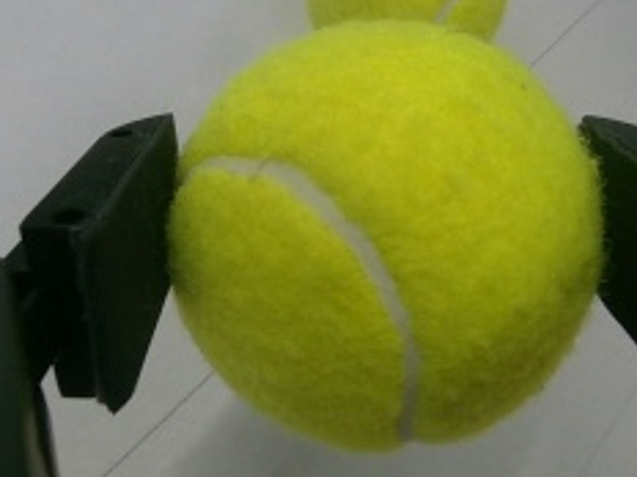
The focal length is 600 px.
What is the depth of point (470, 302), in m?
0.079
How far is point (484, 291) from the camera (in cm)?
7.9
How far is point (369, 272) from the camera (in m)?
0.078
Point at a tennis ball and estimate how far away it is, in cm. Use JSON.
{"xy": [383, 228], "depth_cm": 7.7}
